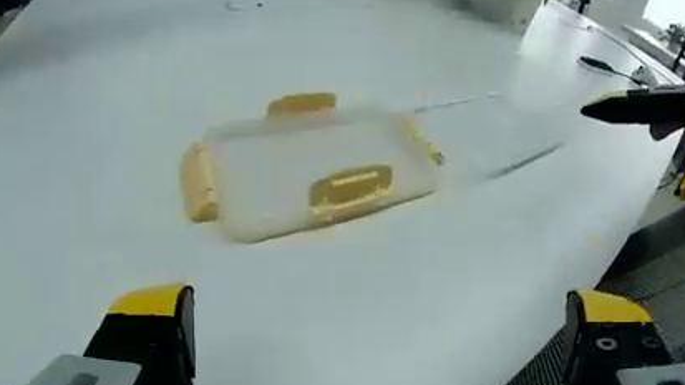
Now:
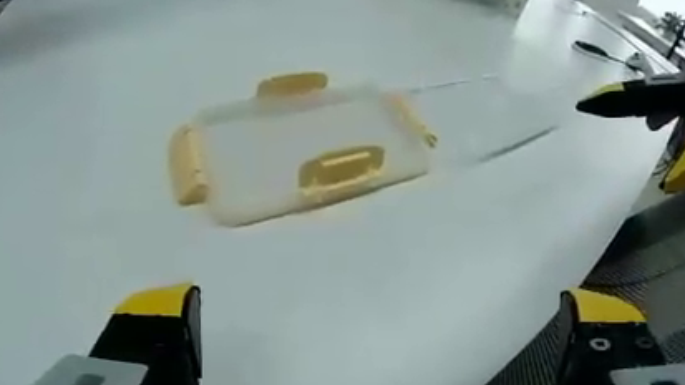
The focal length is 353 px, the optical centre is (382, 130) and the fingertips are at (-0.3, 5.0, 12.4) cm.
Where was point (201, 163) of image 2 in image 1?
[213, 181]
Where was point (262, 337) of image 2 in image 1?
[271, 352]
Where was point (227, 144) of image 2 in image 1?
[238, 162]
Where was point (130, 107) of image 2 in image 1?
[140, 123]
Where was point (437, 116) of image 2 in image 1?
[443, 135]
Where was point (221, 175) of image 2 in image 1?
[232, 192]
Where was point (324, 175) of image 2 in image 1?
[333, 194]
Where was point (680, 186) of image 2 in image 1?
out of view
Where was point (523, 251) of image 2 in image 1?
[530, 268]
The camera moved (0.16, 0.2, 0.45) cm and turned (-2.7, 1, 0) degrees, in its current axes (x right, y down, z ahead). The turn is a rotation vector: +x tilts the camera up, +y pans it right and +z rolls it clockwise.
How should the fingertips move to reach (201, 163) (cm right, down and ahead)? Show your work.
Same point in image 1: (213, 181)
Lens distortion: too large to triangulate
Estimated depth ≈ 21.5 cm
Right of the camera ≈ -12.2 cm
Down from the camera ≈ 2.2 cm
From the fingertips = (right, down, depth) − fingertips = (-12.2, 2.2, 21.5) − (-0.3, 5.0, 12.4) = (-11.9, -2.8, 9.1) cm
If I closed now, would that point be between the fingertips? no
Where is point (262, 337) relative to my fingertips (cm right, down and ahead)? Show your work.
Same point in image 1: (271, 352)
Lens distortion: too large to triangulate
Estimated depth ≈ 14.7 cm
Right of the camera ≈ -6.0 cm
Down from the camera ≈ 10.4 cm
From the fingertips = (right, down, depth) − fingertips = (-6.0, 10.4, 14.7) − (-0.3, 5.0, 12.4) = (-5.7, 5.4, 2.3) cm
If I closed now, would that point be between the fingertips? no
